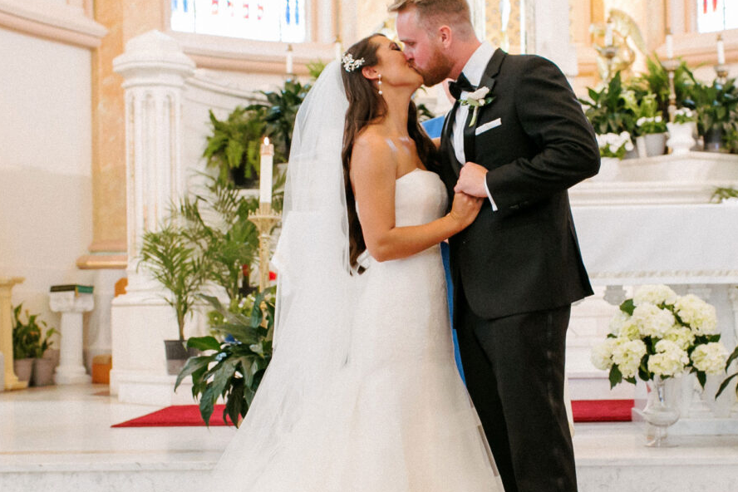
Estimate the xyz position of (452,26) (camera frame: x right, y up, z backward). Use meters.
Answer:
(0.21, 0.55, -2.86)

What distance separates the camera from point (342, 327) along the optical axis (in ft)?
9.97

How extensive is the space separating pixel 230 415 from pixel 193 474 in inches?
11.9

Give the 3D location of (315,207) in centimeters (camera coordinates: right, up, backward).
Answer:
(-14, 10, -307)

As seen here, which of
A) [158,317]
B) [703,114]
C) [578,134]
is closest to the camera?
[578,134]

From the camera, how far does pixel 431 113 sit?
892 centimetres

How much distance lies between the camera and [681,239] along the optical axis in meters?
5.12

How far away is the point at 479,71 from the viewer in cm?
290

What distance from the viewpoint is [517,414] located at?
2.75 meters

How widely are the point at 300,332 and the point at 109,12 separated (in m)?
8.29

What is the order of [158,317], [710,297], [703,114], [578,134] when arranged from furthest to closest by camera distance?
[703,114], [158,317], [710,297], [578,134]

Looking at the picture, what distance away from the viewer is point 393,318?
293 centimetres

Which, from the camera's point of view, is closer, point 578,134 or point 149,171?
point 578,134

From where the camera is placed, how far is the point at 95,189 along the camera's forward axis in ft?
34.5

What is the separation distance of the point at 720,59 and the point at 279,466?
23.0 feet

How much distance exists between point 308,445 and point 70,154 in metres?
7.95

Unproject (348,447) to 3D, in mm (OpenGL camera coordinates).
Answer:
(-52, -518, -2892)

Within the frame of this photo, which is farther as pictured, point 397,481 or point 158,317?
point 158,317

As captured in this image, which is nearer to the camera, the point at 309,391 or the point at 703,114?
the point at 309,391

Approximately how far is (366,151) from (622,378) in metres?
2.21

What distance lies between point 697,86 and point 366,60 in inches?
268

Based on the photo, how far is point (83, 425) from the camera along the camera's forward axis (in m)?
5.97

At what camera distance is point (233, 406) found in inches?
182
